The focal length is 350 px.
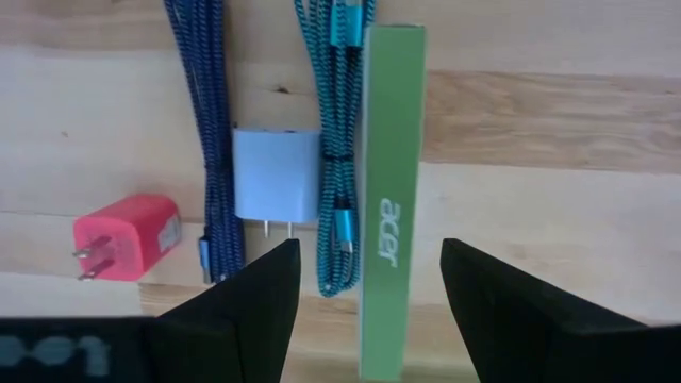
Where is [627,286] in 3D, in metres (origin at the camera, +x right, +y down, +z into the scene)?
(0.164, 0.054, 0.197)

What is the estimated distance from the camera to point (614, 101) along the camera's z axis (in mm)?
167

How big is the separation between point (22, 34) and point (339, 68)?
168mm

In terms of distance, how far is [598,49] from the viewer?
160 millimetres

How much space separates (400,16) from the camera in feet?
0.53

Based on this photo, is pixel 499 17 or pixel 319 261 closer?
pixel 499 17

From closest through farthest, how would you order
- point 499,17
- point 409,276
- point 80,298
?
point 409,276 → point 499,17 → point 80,298

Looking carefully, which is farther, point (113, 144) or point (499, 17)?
point (113, 144)

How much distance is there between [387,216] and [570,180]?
0.433 ft

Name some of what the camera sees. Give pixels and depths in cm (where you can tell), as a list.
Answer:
- teal braided cable (331, 127)
- pink-red plug block (126, 236): 16.7 cm
- dark blue braided cable (202, 127)
- slim green box (393, 192): 10.1 cm
- pale blue-grey plug block (275, 175): 16.3 cm

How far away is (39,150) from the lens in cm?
19.7

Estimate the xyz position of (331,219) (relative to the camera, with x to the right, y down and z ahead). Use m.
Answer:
(-0.006, 0.013, 0.180)

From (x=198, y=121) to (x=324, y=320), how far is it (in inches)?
5.50

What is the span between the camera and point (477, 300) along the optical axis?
3.26 inches

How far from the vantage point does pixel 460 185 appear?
18.5cm

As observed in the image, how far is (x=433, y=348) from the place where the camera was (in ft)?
0.72

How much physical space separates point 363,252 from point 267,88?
0.11m

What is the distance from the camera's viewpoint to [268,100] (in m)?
0.18
